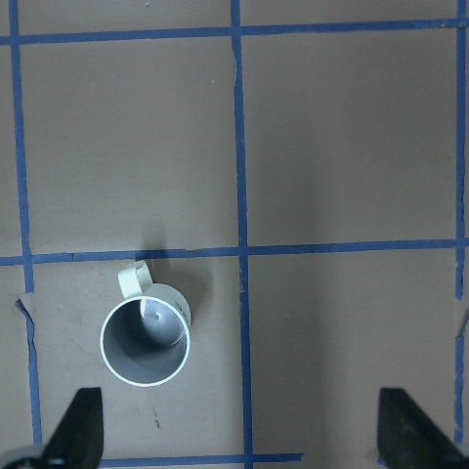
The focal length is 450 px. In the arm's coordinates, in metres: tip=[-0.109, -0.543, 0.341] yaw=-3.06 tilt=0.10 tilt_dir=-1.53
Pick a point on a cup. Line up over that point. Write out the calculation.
Cup: pixel (146, 332)
Spot straight below the gripper: (214, 283)
Offset right in the image: about -0.078 m
Offset up in the image: about -0.054 m
Image right, in the arm's axes = (cos(yaw), sin(yaw)) = (cos(-3.06), sin(-3.06)) = (-0.997, -0.082)
Image up, in the arm's axes = (-sin(yaw), cos(yaw)) = (0.082, -0.997)
Move = offset right * image right + offset up * image up = -0.078 * (-0.997, -0.082) + (-0.054) * (0.082, -0.997) = (0.073, 0.060) m
Goal = tip + move = (-0.109, -0.543) + (0.073, 0.060) = (-0.036, -0.483) m
Distance to move = sqrt(0.073^2 + 0.060^2) = 0.094 m
Lined up before moving (within 0.02 m)? 0.094 >= 0.02, so no
